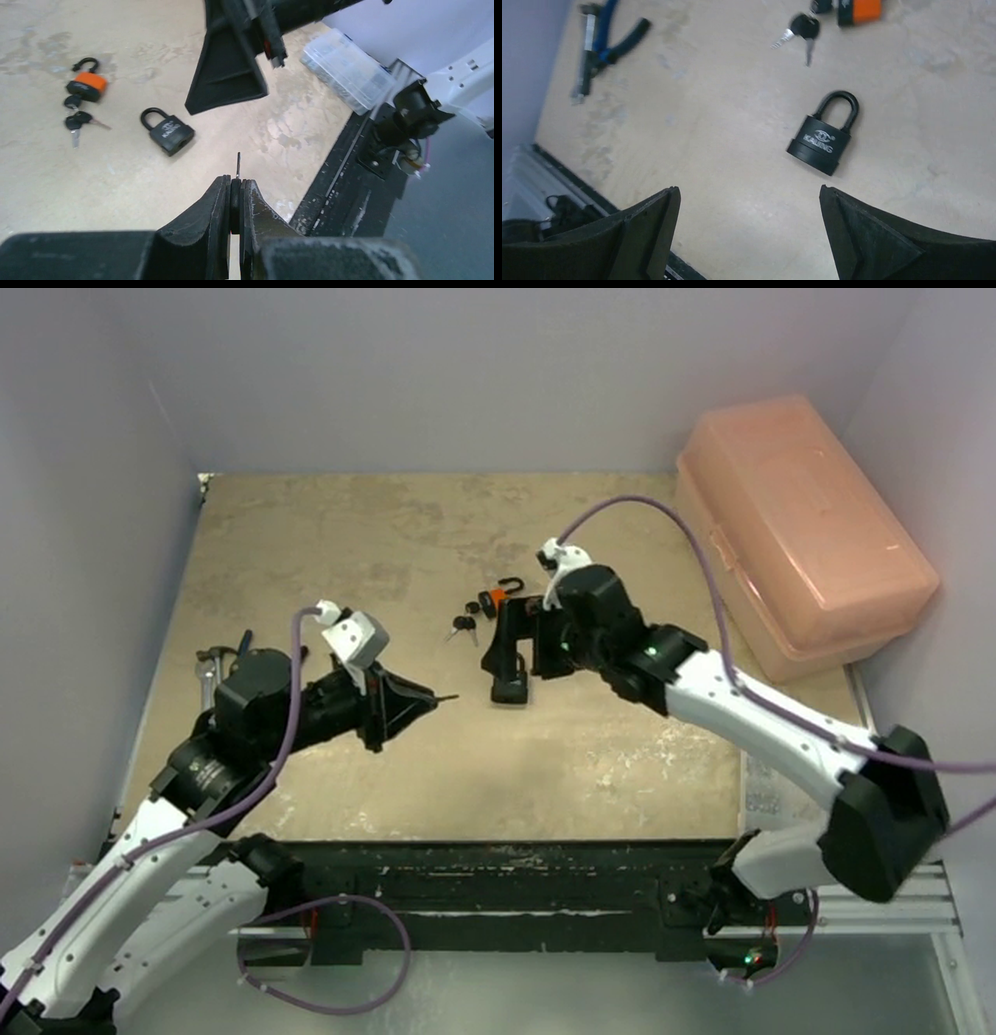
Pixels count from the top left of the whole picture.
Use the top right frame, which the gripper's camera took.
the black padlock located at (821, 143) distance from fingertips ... 14.6 cm
